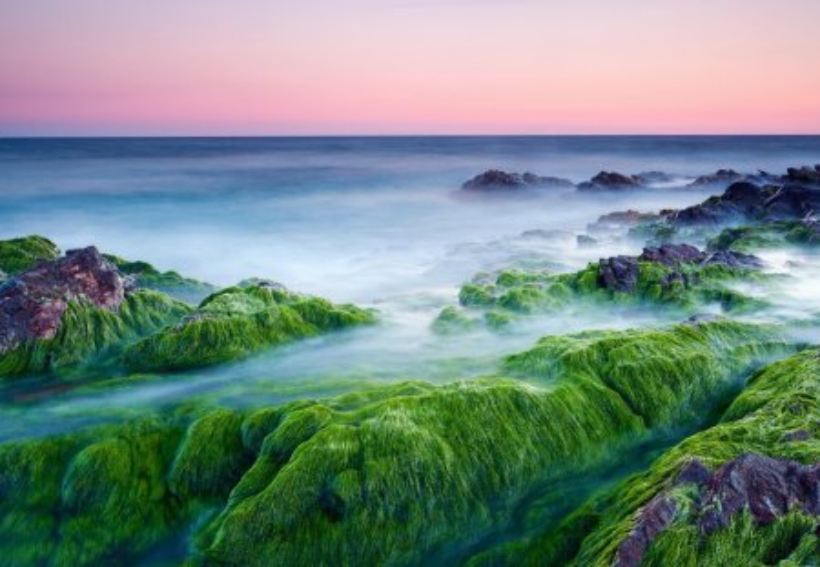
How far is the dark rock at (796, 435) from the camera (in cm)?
414.8
